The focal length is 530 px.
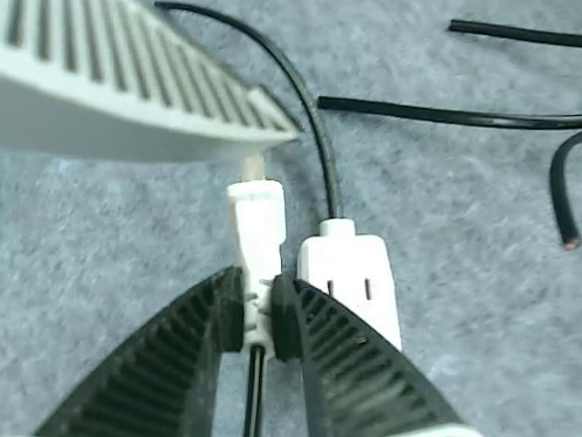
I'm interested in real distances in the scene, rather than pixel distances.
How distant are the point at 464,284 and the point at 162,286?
115 millimetres

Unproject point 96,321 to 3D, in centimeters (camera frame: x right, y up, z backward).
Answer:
(-6.9, -3.6, -19.5)

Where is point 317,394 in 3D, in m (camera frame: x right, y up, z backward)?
(0.005, -0.030, -0.092)

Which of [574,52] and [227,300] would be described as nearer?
[227,300]

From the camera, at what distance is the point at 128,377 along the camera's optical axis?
94mm

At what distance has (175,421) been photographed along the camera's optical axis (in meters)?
0.086

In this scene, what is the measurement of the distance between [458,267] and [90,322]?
0.139 m

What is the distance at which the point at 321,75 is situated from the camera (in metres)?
0.234

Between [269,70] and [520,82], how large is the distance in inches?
4.41

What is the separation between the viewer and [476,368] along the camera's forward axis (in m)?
0.196

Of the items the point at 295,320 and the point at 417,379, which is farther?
the point at 295,320

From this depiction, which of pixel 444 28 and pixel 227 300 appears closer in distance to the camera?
pixel 227 300

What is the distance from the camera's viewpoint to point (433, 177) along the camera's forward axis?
22.4 centimetres

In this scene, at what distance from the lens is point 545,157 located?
0.748 feet

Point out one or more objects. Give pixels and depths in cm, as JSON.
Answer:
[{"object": "white outlet socket", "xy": [348, 271], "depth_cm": 17.4}, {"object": "two-prong plug", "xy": [254, 220], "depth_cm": 12.6}]

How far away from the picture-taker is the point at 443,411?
8.5 cm

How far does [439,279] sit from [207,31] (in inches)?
5.90

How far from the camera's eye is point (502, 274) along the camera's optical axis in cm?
21.0
